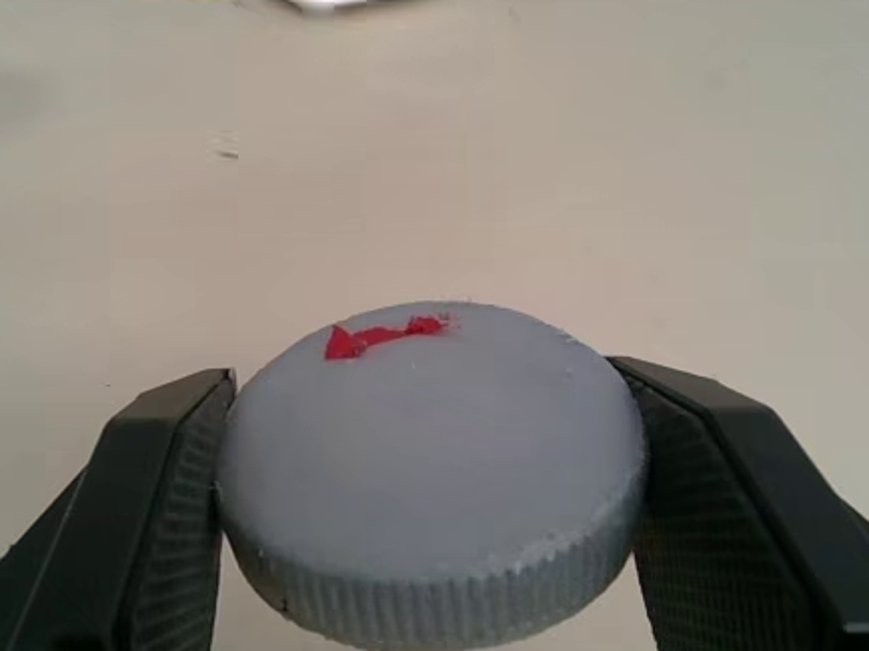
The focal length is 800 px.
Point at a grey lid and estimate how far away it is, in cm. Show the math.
Position in the image: (427, 463)
Endpoints: (219, 476), (643, 476)
Size in pixels = 643 - 219 = 424 px
Physical size ≈ 4.3 cm
Depth = focal length · physical size / size in pixels = 800 · 4.3 / 424 = 8.1 cm
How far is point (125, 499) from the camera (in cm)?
6.7
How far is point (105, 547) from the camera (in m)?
0.06
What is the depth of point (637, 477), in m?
0.08
